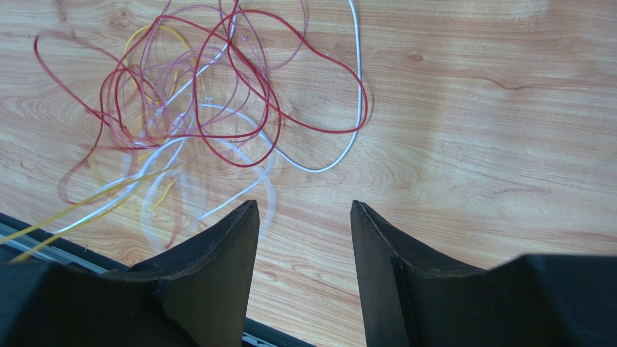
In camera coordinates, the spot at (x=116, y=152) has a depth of 34 centimeters.
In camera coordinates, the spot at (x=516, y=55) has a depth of 19 centimeters.
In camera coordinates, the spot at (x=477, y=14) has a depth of 19 centimeters.
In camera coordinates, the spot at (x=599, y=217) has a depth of 19 centimeters.
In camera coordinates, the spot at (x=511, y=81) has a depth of 19 centimeters.
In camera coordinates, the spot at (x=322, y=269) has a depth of 27 centimeters.
